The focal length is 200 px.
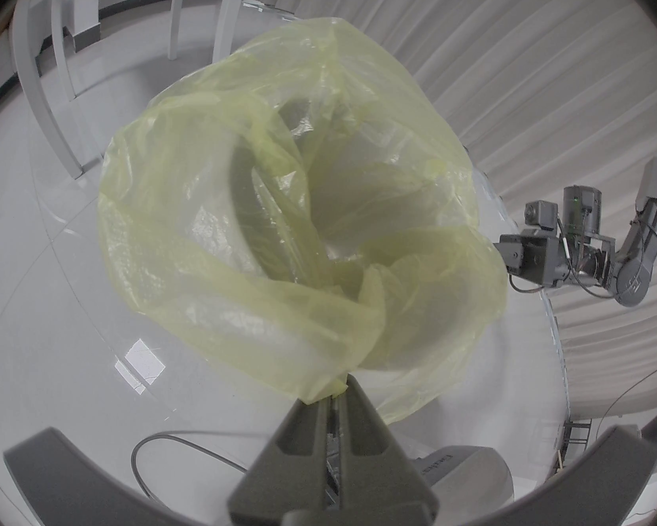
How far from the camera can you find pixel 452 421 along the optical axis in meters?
0.398

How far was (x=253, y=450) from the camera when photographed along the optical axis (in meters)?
0.226

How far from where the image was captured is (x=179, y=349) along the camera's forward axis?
0.236m

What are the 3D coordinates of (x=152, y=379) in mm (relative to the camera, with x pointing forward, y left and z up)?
(203, 246, -160)

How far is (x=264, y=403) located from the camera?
261mm

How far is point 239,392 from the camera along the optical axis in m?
0.252

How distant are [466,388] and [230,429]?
58.9 centimetres

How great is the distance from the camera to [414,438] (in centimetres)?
34.0

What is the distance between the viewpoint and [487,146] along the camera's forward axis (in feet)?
2.846

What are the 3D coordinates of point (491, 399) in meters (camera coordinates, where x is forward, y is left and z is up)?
(0.487, -0.546, -0.452)

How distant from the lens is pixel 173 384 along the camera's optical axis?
214 mm

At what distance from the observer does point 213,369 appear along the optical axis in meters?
0.247

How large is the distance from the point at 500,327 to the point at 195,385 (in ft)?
3.033

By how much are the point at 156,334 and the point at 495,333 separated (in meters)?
0.926

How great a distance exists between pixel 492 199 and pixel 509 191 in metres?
0.113

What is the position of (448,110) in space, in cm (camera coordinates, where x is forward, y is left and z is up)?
(85.4, -64.3, 82.3)
